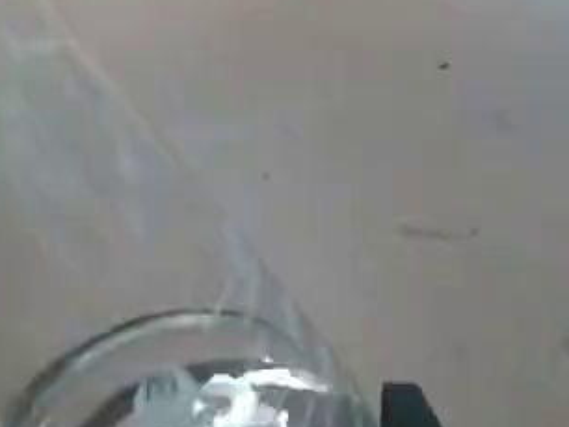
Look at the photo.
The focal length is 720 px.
I'd like the distance from the camera to the flask at (86,253). A rough figure will do.
=> Estimated at 9 in.
Which is farther from the spot the photo was taken from, pixel (452,357) or pixel (233,227)?
=> My answer is pixel (233,227).
Do you think pixel (432,374) or pixel (309,75) is closer to the camera?
=> Pretty sure it's pixel (432,374).
Let me know the depth of pixel (4,353). A rough figure will do.
=> 8 in, roughly.
Please tell me the depth of pixel (151,346) as seen from the camera. A rough figure will do.
=> Roughly 7 in.
How far into the scene is pixel (56,424), counting from the camera? A rough figure will do.
=> About 6 in.
How much distance lies between pixel (309,75) and pixel (4,353), point to point? A rough figure will do.
=> Just about 6 in.
how far pixel (151,346) from the flask at (86,253)
A rough figure will do.
=> Around 3 in, point to point.
